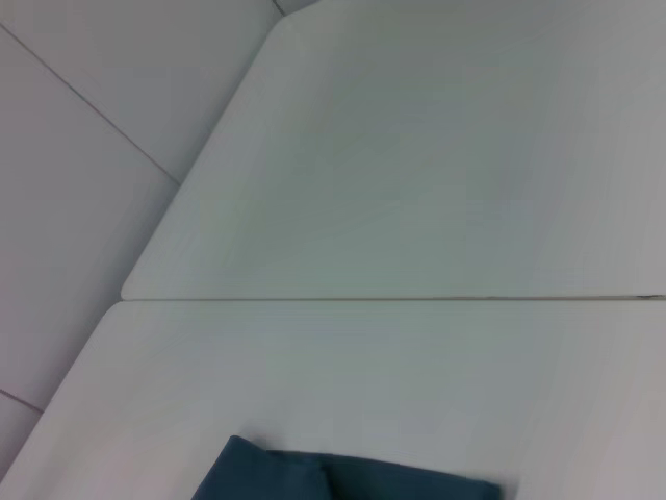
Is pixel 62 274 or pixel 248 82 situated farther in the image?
pixel 248 82

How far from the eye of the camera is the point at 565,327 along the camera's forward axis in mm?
439

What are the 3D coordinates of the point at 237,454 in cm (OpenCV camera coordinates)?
(-8.9, 17.6, 55.4)

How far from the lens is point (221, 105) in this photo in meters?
1.049

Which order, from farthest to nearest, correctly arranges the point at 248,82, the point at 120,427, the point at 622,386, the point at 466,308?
the point at 248,82 > the point at 120,427 > the point at 466,308 > the point at 622,386

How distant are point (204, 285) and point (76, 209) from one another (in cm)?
24.2

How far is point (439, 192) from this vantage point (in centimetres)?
60.3

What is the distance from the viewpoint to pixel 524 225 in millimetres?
515

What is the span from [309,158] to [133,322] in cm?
30.9

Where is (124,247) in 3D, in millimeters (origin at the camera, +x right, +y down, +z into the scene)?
(-313, -8, 923)

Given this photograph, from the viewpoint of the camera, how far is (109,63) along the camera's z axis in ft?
2.928

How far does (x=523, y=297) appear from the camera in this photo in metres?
0.474

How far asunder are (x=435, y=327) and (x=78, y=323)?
57.4 centimetres

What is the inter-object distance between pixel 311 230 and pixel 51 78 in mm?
424

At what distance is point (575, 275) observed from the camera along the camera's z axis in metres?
0.459

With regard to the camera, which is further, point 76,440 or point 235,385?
point 76,440

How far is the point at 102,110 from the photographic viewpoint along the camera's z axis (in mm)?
889

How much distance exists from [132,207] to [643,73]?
68.9 centimetres

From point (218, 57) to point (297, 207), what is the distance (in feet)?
1.394

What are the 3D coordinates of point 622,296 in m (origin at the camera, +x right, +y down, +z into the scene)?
(0.191, 0.029, 0.428)

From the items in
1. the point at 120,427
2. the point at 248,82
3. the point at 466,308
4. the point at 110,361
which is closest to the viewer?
the point at 466,308

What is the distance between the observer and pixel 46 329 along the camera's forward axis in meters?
0.847

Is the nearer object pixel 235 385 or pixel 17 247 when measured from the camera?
pixel 235 385
